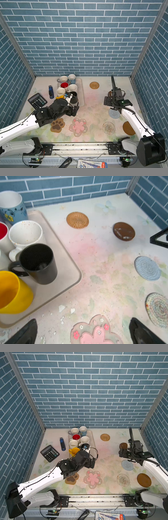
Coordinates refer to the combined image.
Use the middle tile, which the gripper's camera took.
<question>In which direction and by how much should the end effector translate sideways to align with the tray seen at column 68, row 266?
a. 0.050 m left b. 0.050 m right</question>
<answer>a. 0.050 m left</answer>
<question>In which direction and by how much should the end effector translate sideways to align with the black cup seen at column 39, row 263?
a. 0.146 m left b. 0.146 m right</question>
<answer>a. 0.146 m left</answer>
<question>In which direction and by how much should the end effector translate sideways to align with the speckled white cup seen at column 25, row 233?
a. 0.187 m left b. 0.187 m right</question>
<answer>a. 0.187 m left</answer>
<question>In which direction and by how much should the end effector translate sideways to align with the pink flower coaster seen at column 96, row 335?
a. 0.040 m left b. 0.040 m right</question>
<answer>b. 0.040 m right</answer>
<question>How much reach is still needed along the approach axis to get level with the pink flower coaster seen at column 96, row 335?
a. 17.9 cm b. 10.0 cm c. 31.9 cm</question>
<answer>b. 10.0 cm</answer>
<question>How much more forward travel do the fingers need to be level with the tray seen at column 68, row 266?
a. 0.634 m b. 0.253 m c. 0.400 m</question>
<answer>b. 0.253 m</answer>
